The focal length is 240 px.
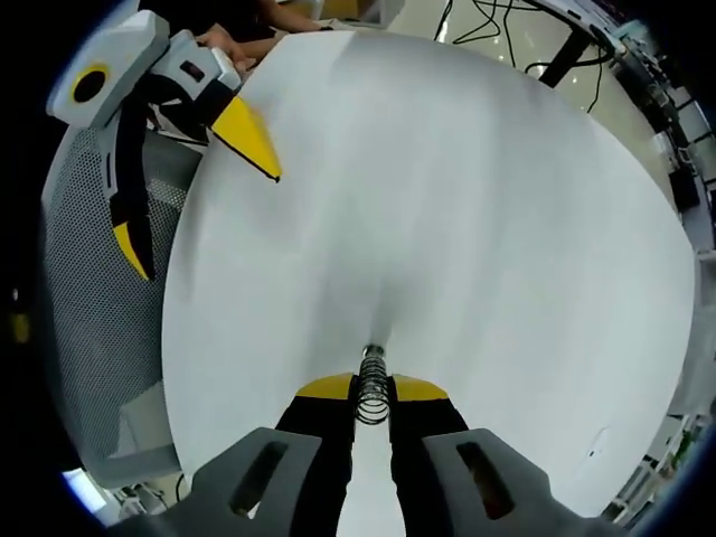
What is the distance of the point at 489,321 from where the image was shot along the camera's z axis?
16.6 centimetres

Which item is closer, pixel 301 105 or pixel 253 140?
pixel 253 140

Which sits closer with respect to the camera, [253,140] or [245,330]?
[253,140]

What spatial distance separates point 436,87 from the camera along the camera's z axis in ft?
0.587

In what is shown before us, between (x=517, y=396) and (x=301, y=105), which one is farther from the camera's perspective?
(x=301, y=105)

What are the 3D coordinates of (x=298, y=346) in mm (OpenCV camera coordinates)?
(-53, 56, 171)

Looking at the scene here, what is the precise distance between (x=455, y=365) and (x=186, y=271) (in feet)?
0.830

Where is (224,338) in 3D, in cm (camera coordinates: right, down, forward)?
(-12.4, 5.6, 17.4)

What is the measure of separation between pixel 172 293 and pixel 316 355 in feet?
0.531

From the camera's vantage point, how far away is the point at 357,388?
9.8 cm

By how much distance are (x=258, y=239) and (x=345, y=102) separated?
0.151m

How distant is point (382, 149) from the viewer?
0.177 m

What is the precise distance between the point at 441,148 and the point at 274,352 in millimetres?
218

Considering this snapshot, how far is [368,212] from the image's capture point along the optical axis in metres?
0.174

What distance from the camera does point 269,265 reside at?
17.5 cm

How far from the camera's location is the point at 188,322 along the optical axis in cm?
17.6

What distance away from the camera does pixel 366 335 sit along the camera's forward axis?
0.169m
